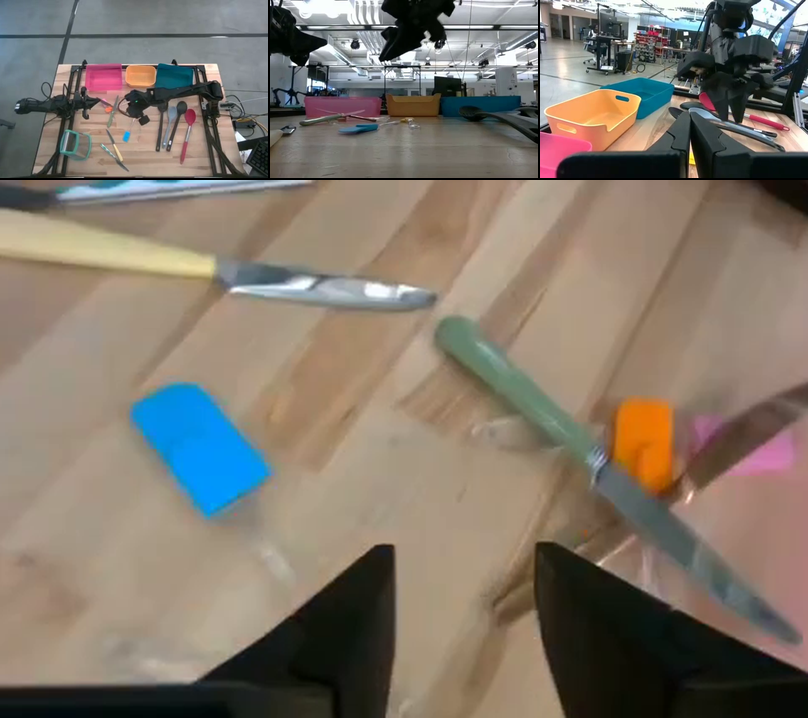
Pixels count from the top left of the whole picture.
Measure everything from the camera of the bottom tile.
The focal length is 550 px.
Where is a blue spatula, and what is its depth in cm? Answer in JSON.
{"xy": [199, 446], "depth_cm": 23.0}
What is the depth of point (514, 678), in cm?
23.4
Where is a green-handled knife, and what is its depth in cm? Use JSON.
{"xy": [611, 470], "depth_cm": 25.6}
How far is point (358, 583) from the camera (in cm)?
8.6
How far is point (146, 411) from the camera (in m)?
0.23
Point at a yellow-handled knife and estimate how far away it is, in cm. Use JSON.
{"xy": [174, 256], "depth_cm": 25.0}
